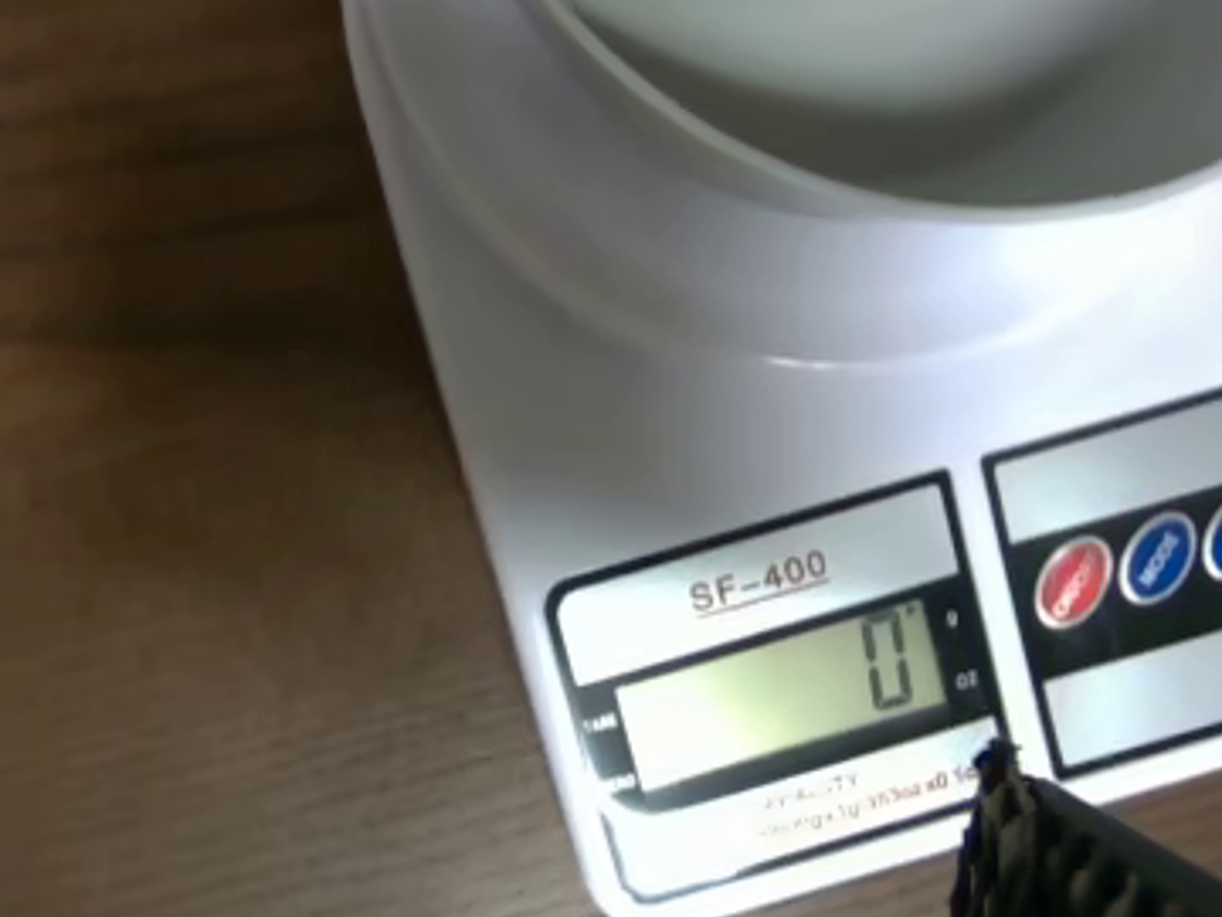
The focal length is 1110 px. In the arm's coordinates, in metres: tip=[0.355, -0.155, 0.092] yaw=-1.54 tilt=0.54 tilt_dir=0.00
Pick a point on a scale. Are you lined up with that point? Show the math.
Scale: at (738, 419)
Going straight down, the gripper lands at: (455, 687)
Error right in the picture ≈ 0.043 m
Error up in the picture ≈ 0.045 m
Picture right, in the arm's axes = (cos(yaw), sin(yaw)) = (cos(-1.54), sin(-1.54)) = (0.031, -1.000)
Picture up, in the arm's axes = (-sin(yaw), cos(yaw)) = (1.000, 0.031)
Move = error right * picture right + error up * picture up = 0.043 * (0.031, -1.000) + 0.045 * (1.000, 0.031) = (0.046, -0.042) m
Goal = tip + move = (0.355, -0.155) + (0.046, -0.042) = (0.401, -0.197) m
Distance to move = sqrt(0.046^2 + (-0.042)^2) = 0.062 m
Lined up (within 0.02 m)? 0.062 >= 0.02, so no
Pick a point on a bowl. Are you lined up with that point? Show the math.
Bowl: at (938, 8)
Going straight down, the gripper lands at: (455, 687)
Error right in the picture ≈ 0.070 m
Error up in the picture ≈ 0.104 m
Picture right, in the arm's axes = (cos(yaw), sin(yaw)) = (cos(-1.54), sin(-1.54)) = (0.031, -1.000)
Picture up, in the arm's axes = (-sin(yaw), cos(yaw)) = (1.000, 0.031)
Move = error right * picture right + error up * picture up = 0.070 * (0.031, -1.000) + 0.104 * (1.000, 0.031) = (0.106, -0.067) m
Goal = tip + move = (0.355, -0.155) + (0.106, -0.067) = (0.461, -0.222) m
Distance to move = sqrt(0.106^2 + (-0.067)^2) = 0.125 m
Lined up (within 0.02 m)? 0.125 >= 0.02, so no
